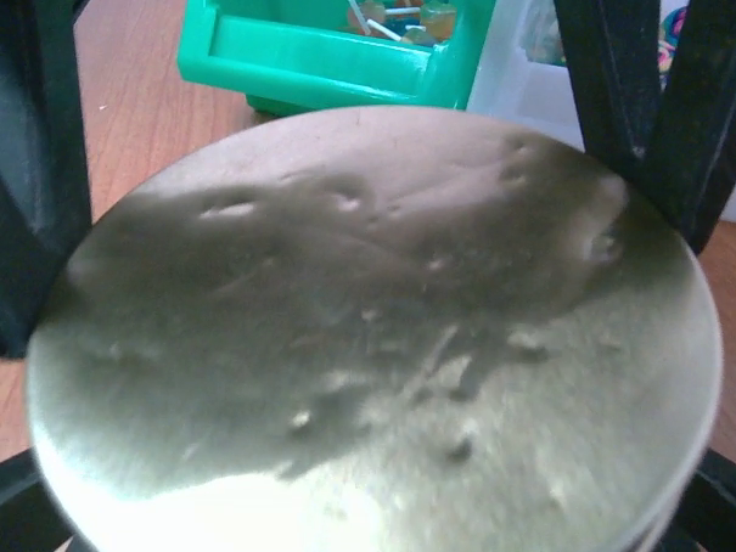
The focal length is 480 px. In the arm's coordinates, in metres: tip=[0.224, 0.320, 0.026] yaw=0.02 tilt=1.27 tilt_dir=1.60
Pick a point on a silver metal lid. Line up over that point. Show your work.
Silver metal lid: at (387, 330)
Going straight down, the gripper lands at: (395, 428)
Error right in the picture: about 0.000 m
Error up in the picture: about -0.014 m (measured in the arm's xy plane; from this camera angle, the point appears above the landing spot)
Picture right, in the arm's axes = (cos(yaw), sin(yaw)) = (cos(0.02), sin(0.02)) = (1.000, 0.020)
Picture up, in the arm's axes = (-sin(yaw), cos(yaw)) = (-0.020, 1.000)
Move = error right * picture right + error up * picture up = 0.000 * (1.000, 0.020) + (-0.014) * (-0.020, 1.000) = (0.000, -0.014) m
Target = tip + move = (0.224, 0.320) + (0.000, -0.014) = (0.224, 0.306) m
Length of the move = sqrt(0.000^2 + (-0.014)^2) = 0.014 m
Lined up to begin with (within 0.02 m)? 0.014 < 0.02, so yes
